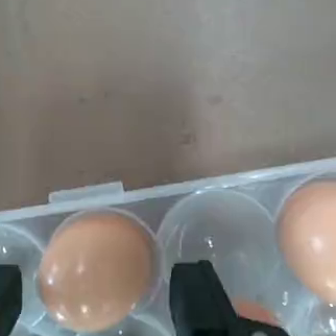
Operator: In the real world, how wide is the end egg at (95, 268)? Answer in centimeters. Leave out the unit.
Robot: 4.3
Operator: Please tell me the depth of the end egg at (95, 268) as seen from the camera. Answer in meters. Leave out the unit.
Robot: 0.144
